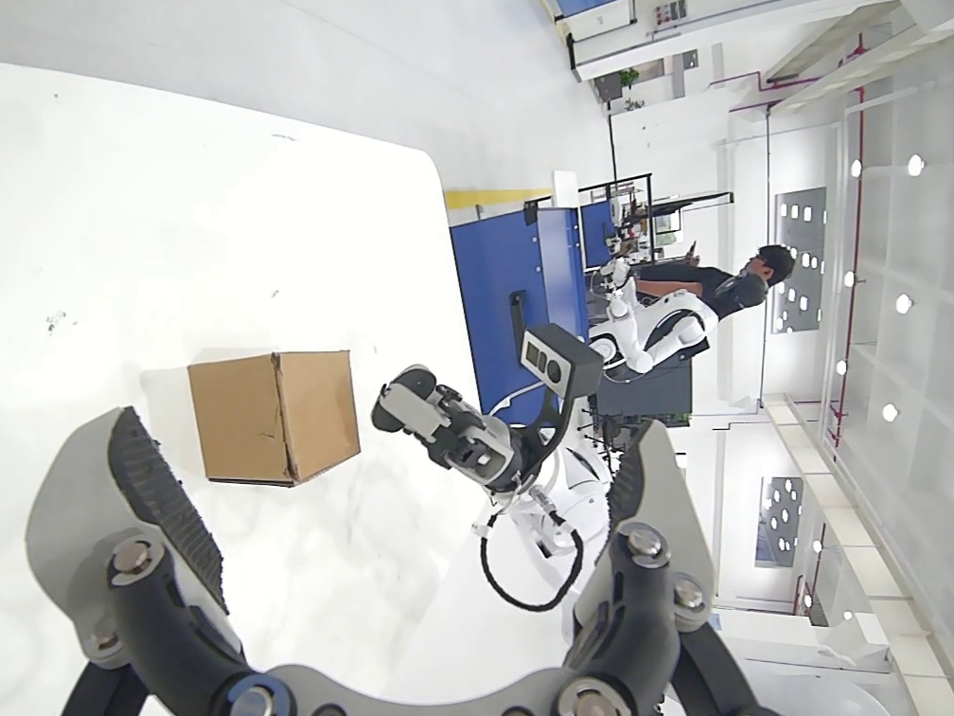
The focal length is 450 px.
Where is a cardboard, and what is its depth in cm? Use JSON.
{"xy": [274, 417], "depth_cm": 28.2}
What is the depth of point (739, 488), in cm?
611.9
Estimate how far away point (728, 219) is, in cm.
608.4
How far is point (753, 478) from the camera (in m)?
6.031
